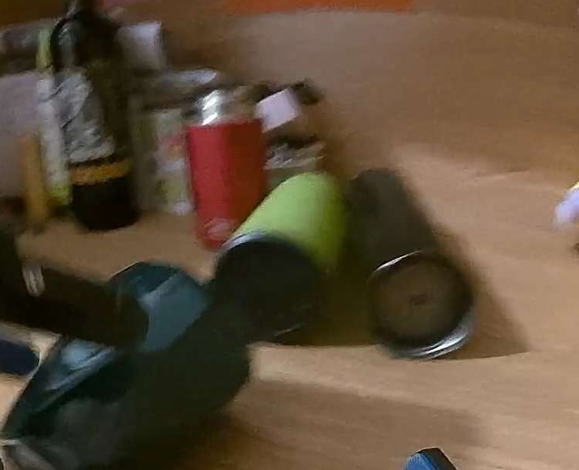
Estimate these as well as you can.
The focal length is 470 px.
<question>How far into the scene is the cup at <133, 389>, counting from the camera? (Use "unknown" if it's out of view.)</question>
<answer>139 millimeters</answer>
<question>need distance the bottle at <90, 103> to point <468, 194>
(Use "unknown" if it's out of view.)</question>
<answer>393 millimeters</answer>
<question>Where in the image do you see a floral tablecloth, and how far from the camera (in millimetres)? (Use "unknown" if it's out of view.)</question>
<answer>unknown</answer>
